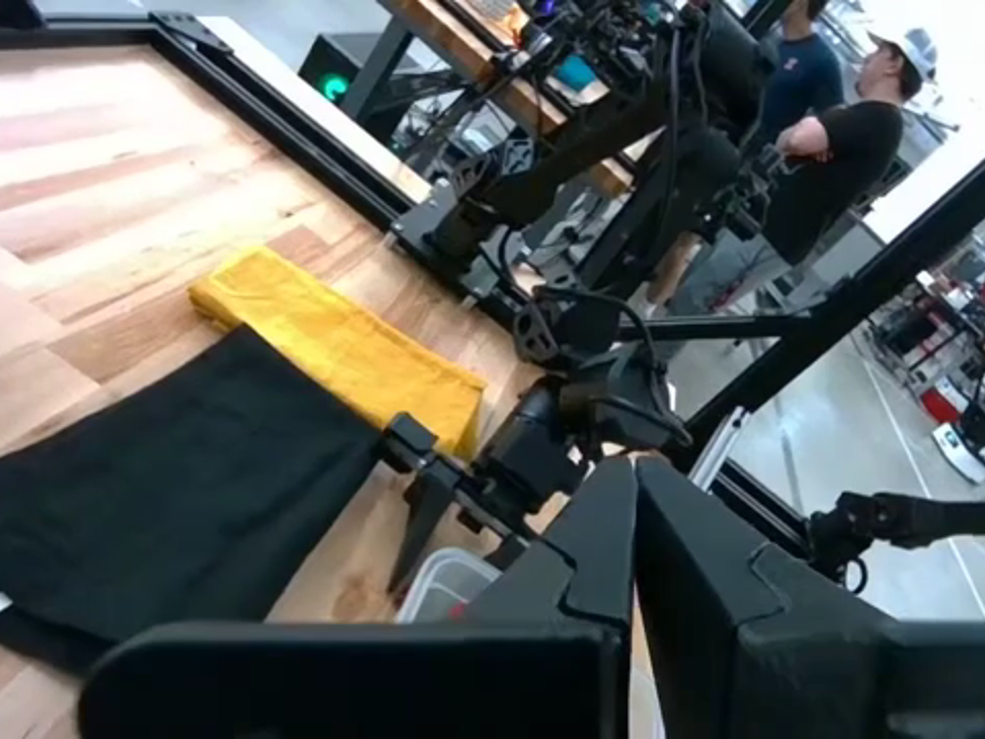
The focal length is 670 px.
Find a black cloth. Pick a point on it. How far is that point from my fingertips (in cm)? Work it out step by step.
Where the fingertips would meet: pixel (644, 491), depth ≈ 11.0 cm
Black cloth: pixel (142, 524), depth ≈ 35.6 cm
Forward = object depth − fingertip depth = 35.6 − 11.0 = 24.6 cm
Right of the fingertips ≈ -24.8 cm
Down from the fingertips ≈ 6.2 cm
Distance = √(forward² + right² + down²) = √(24.6² + (-24.8)² + 6.2²) = 35.5 cm
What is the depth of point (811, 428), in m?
3.933
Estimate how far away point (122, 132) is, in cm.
56.2
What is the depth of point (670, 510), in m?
0.084
